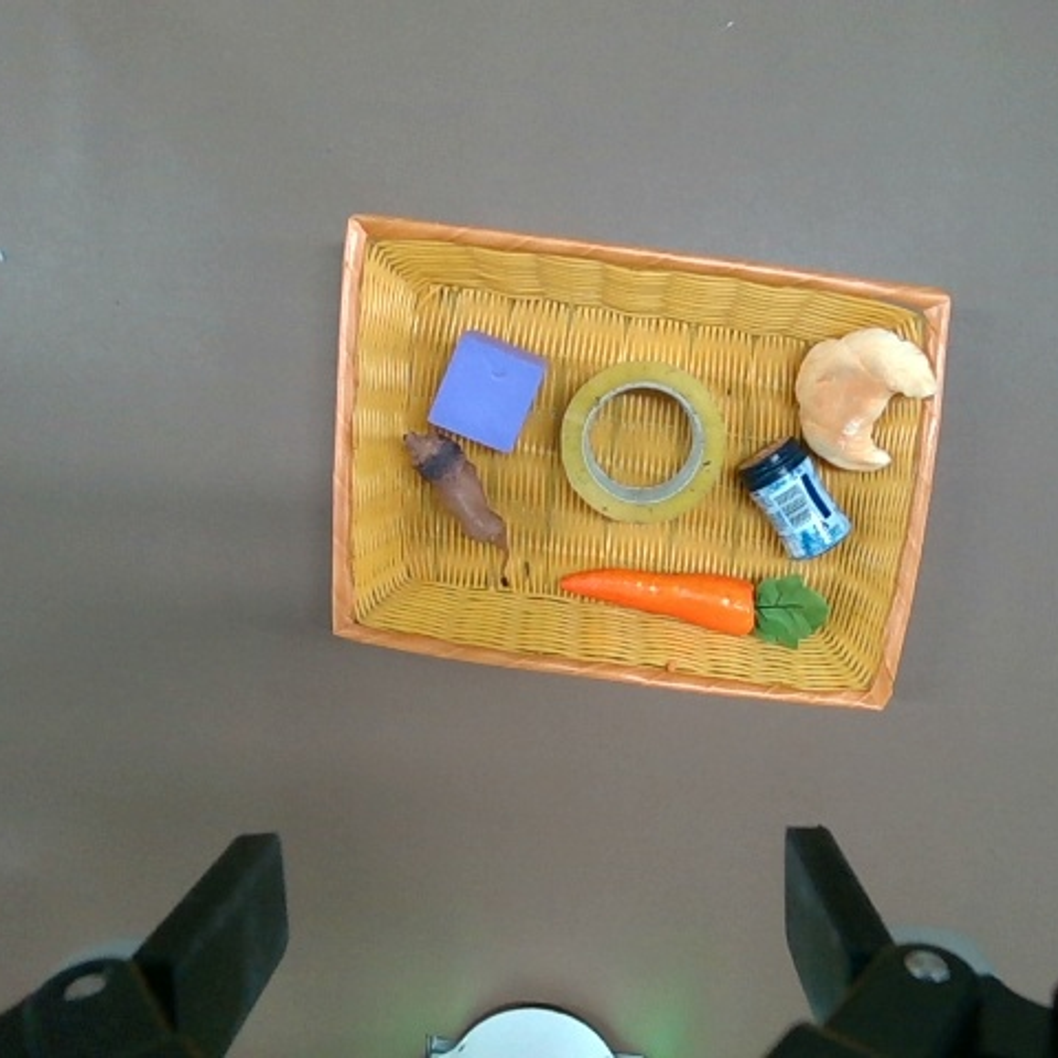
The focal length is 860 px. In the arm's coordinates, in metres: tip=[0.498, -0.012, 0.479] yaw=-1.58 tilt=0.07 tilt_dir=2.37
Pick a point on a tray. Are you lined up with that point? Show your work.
Tray: at (633, 263)
Where the gripper would land: (602, 514)
Offset right in the picture ~ 0.021 m
Offset up in the picture ~ 0.164 m
Picture right, in the arm's axes = (cos(yaw), sin(yaw)) = (cos(-1.58), sin(-1.58)) = (-0.009, -1.000)
Picture up, in the arm's axes = (-sin(yaw), cos(yaw)) = (1.000, -0.009)
Move = offset right * picture right + offset up * picture up = 0.021 * (-0.009, -1.000) + 0.164 * (1.000, -0.009) = (0.164, -0.022) m
New position = tip + move = (0.498, -0.012) + (0.164, -0.022) = (0.662, -0.034) m
Distance to move = sqrt(0.164**2 + (-0.022)**2) = 0.165 m
Lined up (within 0.02 m)? 0.165 >= 0.02, so no
